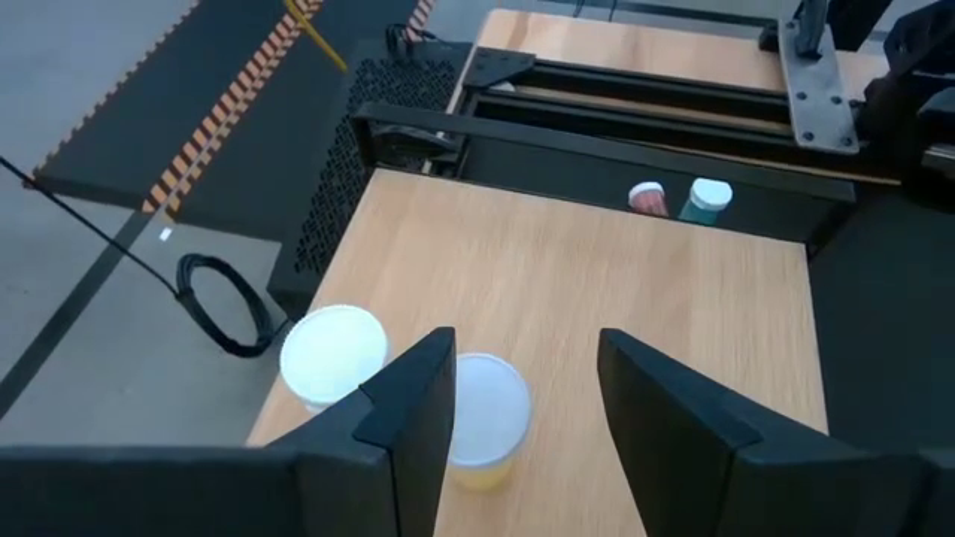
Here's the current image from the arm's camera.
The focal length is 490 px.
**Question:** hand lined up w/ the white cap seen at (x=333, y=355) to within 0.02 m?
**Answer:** No.

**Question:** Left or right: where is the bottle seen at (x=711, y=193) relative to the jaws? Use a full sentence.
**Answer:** To center on the bottle seen at (x=711, y=193), the arm must translate right.

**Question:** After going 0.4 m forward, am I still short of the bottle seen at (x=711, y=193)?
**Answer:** No.

